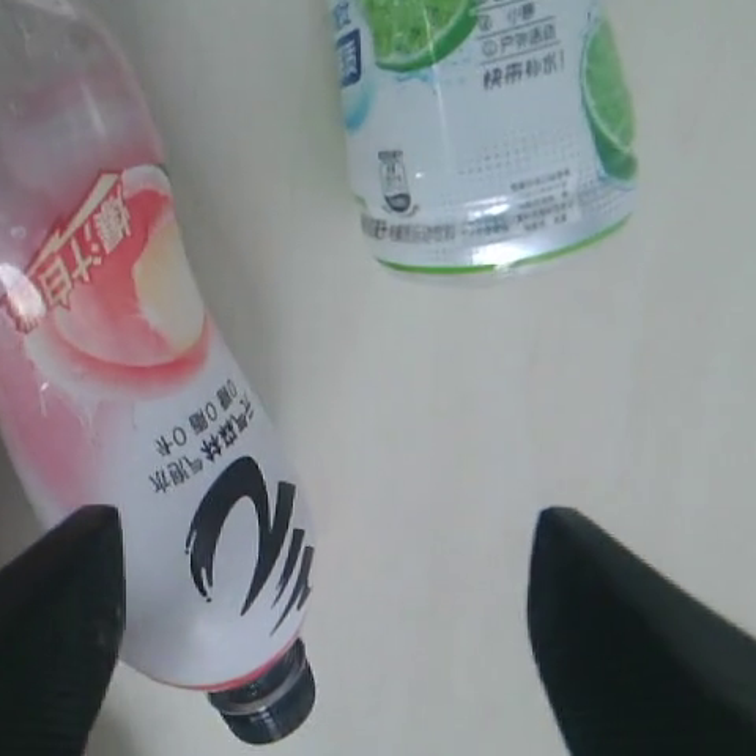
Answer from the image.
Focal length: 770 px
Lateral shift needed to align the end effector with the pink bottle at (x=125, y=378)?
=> 4.4 centimetres left.
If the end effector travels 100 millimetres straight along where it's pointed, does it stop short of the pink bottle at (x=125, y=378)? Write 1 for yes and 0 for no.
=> 0
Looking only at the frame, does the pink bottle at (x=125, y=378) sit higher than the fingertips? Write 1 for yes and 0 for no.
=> 1.
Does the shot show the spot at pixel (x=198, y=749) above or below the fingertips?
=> Below.
